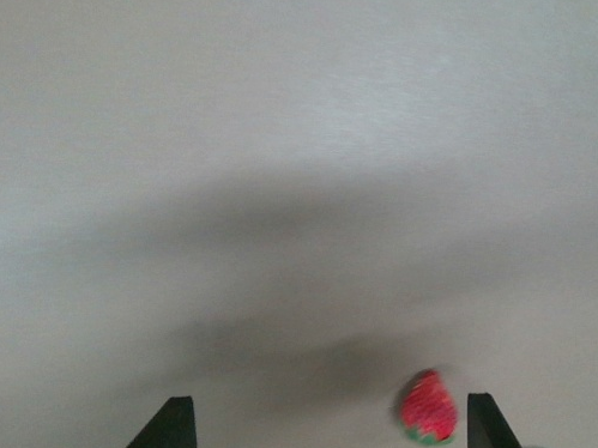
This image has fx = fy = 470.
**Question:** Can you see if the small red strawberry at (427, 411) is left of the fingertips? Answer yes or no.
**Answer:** No.

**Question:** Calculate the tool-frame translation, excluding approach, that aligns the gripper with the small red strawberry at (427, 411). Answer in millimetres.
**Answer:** 45mm right, 40mm down.

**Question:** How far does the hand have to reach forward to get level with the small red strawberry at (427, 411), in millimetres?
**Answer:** Around 71mm.

